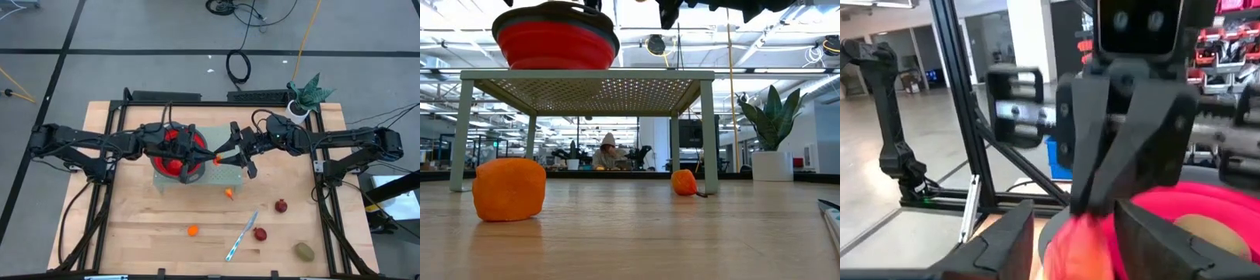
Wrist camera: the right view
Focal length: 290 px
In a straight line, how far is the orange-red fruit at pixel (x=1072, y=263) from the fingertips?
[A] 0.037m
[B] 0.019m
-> [B]
